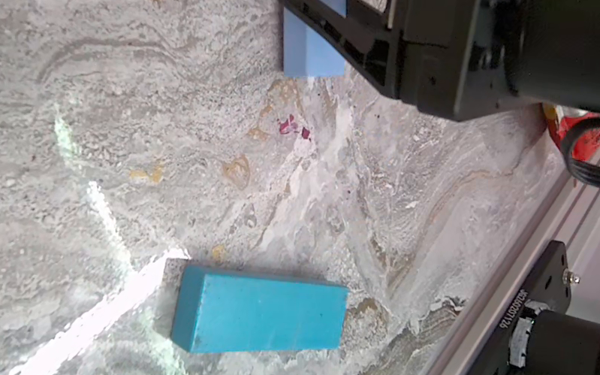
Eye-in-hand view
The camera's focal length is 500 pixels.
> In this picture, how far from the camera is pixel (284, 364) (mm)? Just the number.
250
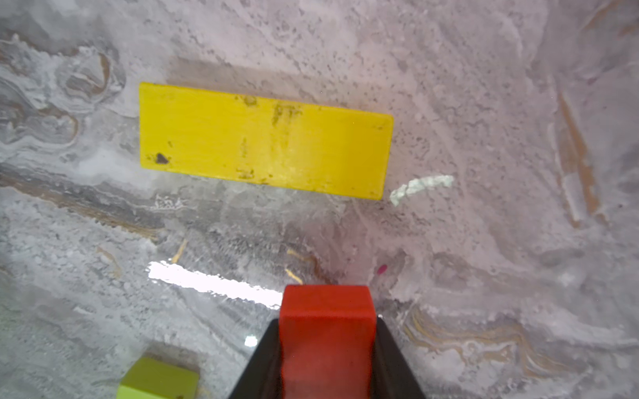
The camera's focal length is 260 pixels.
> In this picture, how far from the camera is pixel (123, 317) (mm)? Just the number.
129
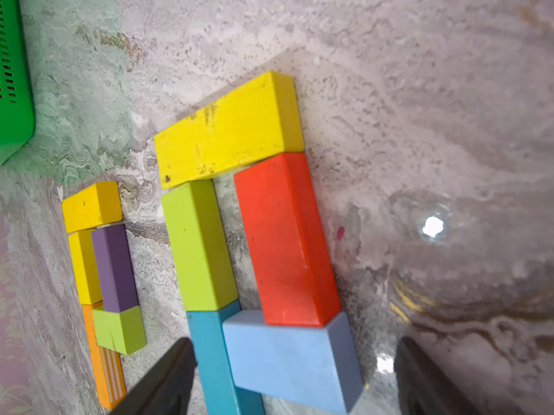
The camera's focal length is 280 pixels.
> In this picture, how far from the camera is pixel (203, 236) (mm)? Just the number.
143
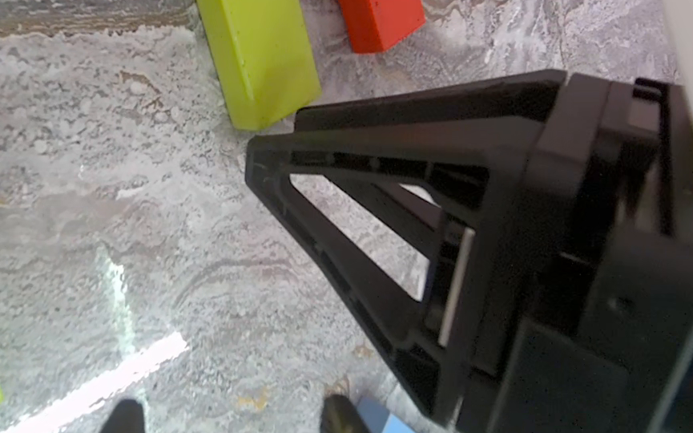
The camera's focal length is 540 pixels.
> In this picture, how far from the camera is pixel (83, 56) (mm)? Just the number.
134
